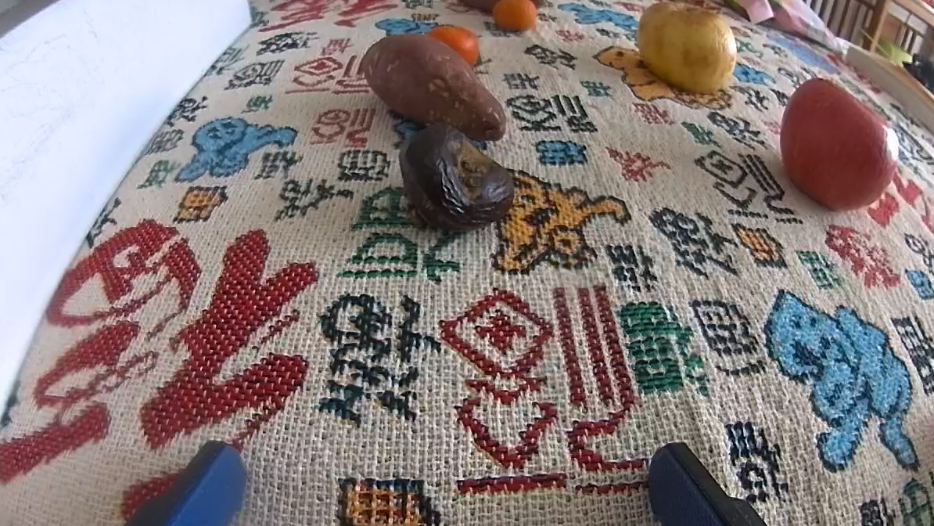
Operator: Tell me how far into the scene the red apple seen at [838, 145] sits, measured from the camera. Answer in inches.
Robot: 6.0
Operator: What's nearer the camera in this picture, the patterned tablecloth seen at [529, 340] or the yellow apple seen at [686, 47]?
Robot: patterned tablecloth
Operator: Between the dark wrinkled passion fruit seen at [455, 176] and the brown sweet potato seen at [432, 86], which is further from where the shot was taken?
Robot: brown sweet potato
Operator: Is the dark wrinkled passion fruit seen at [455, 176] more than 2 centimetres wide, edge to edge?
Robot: Yes.
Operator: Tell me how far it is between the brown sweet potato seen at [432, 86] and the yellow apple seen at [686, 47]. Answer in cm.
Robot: 16.1
